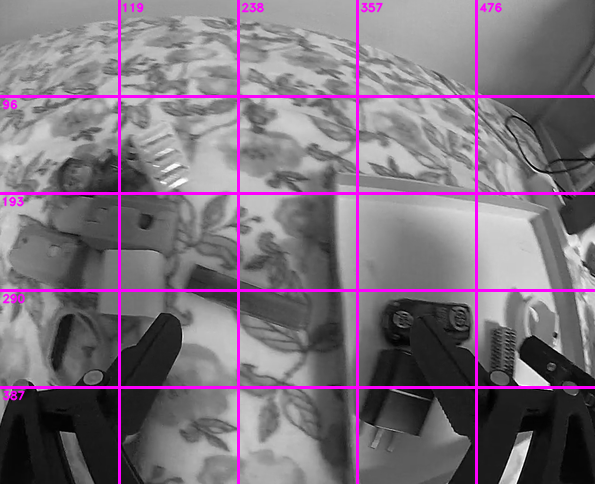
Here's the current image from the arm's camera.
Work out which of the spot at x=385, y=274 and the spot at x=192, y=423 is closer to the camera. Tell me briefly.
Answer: The closer one is the spot at x=192, y=423.
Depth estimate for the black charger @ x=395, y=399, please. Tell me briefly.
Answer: The depth is 0.148 m.
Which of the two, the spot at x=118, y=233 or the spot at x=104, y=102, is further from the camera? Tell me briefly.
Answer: The spot at x=104, y=102 lies farther out.
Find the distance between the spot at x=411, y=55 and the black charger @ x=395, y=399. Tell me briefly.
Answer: Looks like 0.517 m.
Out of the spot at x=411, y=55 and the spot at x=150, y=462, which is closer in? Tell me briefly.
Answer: The spot at x=150, y=462 is the nearer one.
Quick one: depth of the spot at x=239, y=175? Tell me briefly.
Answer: Its depth is about 0.232 m.
